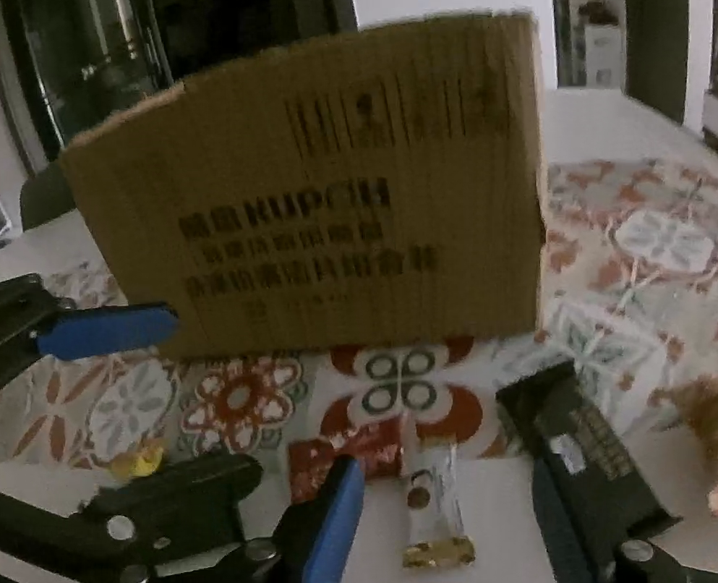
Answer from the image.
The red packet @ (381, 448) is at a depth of 168 millimeters.
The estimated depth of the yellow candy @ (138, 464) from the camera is 190 millimeters.
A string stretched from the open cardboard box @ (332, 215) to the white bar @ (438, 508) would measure 124 millimeters.
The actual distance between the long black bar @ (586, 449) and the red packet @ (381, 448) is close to 81 millimeters.
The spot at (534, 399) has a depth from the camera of 174 millimeters.
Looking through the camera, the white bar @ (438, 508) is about 151 millimeters away.
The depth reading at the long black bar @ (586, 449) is 148 millimeters.
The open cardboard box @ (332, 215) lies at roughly 185 millimeters from the camera.
